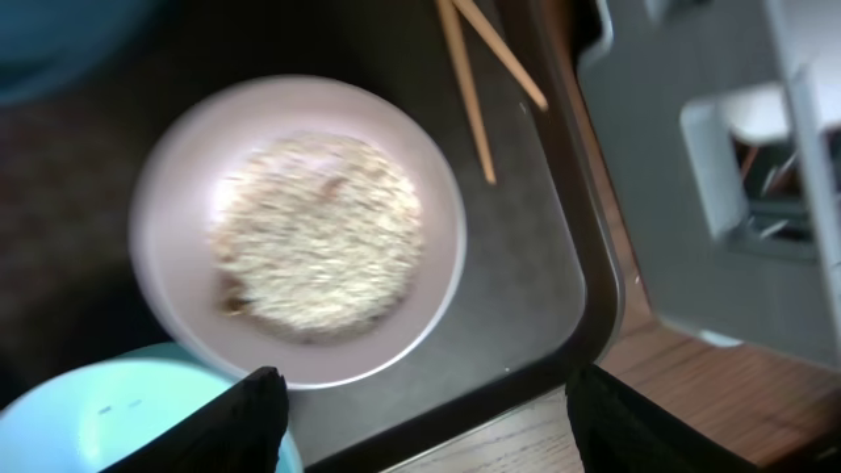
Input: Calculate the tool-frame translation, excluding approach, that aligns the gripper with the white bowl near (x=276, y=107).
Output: 2.2 inches left, 1.8 inches up
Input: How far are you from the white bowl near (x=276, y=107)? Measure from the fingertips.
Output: About 4.7 inches
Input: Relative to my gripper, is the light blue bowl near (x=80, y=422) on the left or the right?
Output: Left
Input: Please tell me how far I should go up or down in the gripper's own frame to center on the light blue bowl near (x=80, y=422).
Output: 3.6 inches down
